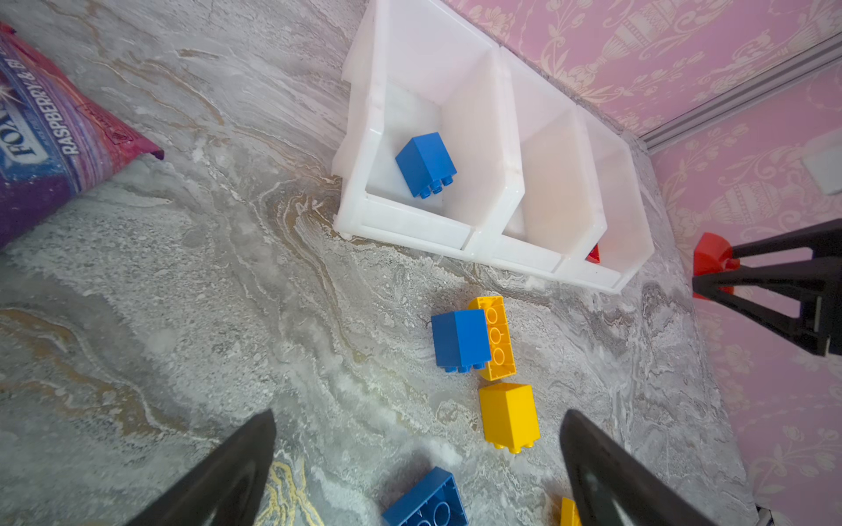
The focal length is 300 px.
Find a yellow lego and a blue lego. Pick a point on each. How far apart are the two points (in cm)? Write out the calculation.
Yellow lego: at (507, 400), depth ≈ 23.1 cm
Blue lego: at (425, 163), depth ≈ 24.4 cm
Difference across the image ≈ 18.9 cm
Depth difference = 24.4 - 23.1 = 1.3 cm
Total distance = √(difference across the image² + depth difference²) = √(18.9² + 1.3²) = 18.9 cm
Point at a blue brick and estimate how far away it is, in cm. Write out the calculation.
Location: (460, 331)
Opposite edges: (434, 345), (488, 338)
Size in pixels = √((488 - 434)² + (345 - 338)²) = 54 px
True size ≈ 4.3 cm
Distance from the camera = focal length × true size / size in pixels = 300 × 4.3 / 54 = 23.9 cm
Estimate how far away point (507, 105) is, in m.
0.250
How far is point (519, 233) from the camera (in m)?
0.343
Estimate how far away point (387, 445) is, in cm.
20.5
